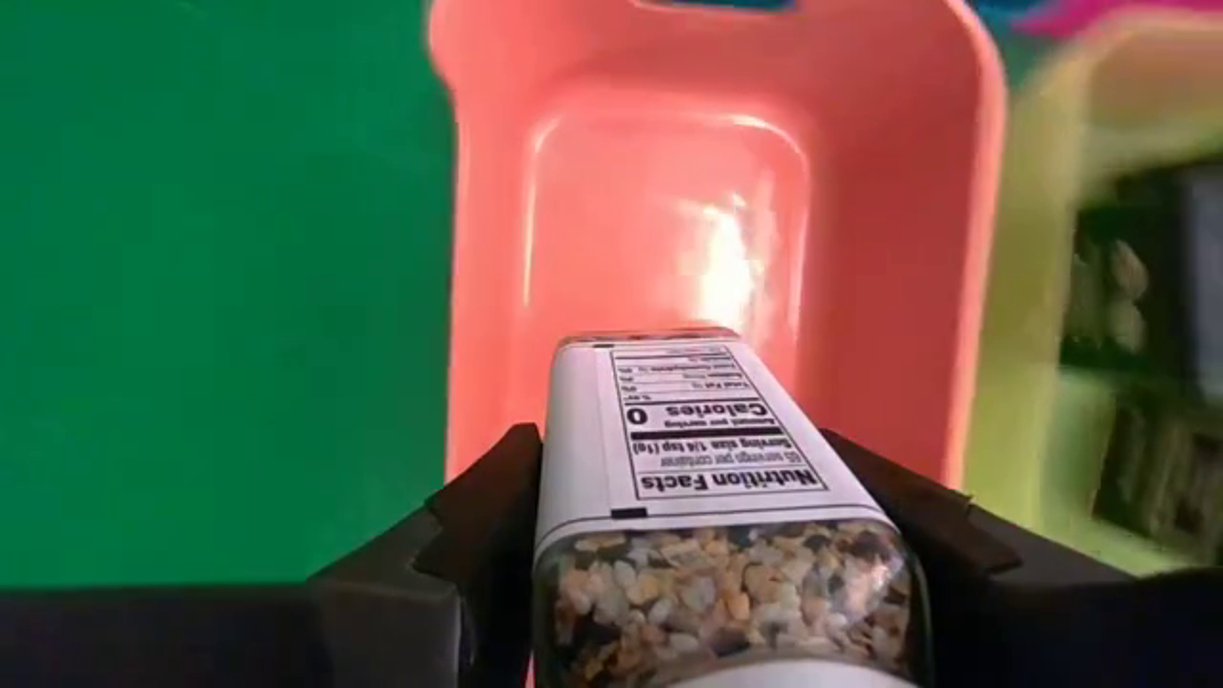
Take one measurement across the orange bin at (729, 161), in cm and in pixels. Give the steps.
True span: about 14.3 cm
Opposite edges: (455, 242), (988, 242)
Span in the image = 988 - 455 = 533 px
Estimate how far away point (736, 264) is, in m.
0.234
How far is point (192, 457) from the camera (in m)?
0.233
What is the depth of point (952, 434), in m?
0.163
